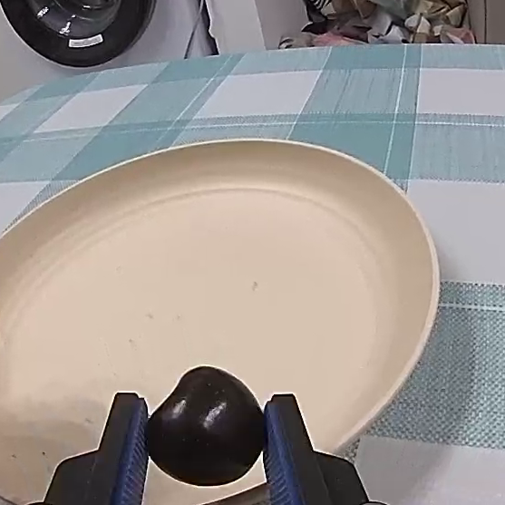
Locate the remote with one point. Not in view
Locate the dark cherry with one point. x=205, y=439
